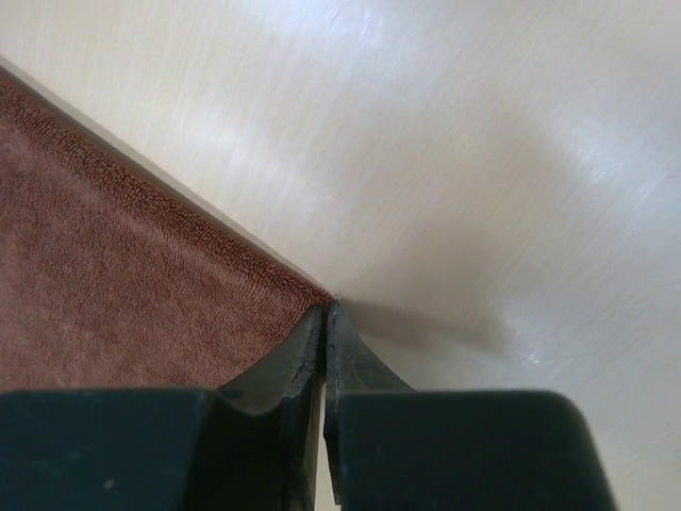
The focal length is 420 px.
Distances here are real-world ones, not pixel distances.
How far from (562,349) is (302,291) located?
0.287ft

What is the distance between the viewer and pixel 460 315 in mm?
139

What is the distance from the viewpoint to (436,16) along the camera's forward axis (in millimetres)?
111

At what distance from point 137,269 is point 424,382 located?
4.56 inches

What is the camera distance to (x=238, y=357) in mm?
160

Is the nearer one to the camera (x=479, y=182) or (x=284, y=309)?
(x=479, y=182)

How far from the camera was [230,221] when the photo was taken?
15.1cm

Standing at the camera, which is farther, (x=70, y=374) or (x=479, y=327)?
(x=70, y=374)

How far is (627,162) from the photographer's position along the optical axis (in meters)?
0.111

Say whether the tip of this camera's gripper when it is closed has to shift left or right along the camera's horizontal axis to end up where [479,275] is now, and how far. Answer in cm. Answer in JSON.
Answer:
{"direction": "right", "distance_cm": 4.8}

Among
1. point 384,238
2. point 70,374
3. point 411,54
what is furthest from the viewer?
point 70,374

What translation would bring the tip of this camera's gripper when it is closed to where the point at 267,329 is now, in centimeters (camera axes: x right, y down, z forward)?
(-2.2, 0.7, 0.5)

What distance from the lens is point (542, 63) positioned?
4.26 inches

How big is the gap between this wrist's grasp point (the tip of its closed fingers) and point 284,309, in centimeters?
1.6

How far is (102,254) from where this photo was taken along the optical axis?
0.533ft

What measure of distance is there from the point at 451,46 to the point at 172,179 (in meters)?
0.103

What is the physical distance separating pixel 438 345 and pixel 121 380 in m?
0.135

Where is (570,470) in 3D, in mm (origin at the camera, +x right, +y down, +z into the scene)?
(16, 15, 30)

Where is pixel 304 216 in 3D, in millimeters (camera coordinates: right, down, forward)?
(-13, -14, 143)

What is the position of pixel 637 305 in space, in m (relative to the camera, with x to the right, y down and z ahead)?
(0.087, 0.014, 0.123)

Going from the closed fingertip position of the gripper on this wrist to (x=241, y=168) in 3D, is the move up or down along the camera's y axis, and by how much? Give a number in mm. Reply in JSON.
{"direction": "up", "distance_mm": 50}

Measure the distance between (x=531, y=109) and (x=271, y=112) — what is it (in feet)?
0.251

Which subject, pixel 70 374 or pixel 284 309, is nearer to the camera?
pixel 284 309

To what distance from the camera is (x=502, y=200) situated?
0.404 feet

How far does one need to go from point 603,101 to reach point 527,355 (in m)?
0.079

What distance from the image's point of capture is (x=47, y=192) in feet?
0.525

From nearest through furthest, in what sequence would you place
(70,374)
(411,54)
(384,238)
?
(411,54) → (384,238) → (70,374)
